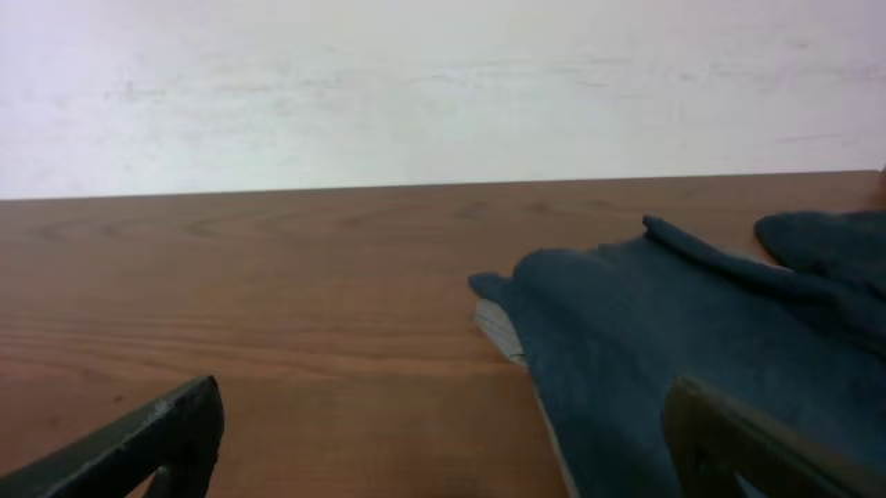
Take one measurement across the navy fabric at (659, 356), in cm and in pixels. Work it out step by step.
Physical size ~ 22.8 cm
Opposite edges: (531, 371), (873, 332)
Size in the image = sqrt((873 - 531)**2 + (371 - 332)**2) = 344 px
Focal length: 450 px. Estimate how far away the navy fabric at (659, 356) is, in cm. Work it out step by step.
Distance from the camera = focal length * physical size / size in the image = 450 * 22.8 / 344 = 29.8 cm
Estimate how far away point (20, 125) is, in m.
0.594
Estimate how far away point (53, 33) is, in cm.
53.4
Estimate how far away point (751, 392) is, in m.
0.271
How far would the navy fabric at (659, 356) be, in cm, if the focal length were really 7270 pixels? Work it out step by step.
Distance from the camera = focal length * physical size / size in the image = 7270 * 22.8 / 344 = 481.8 cm
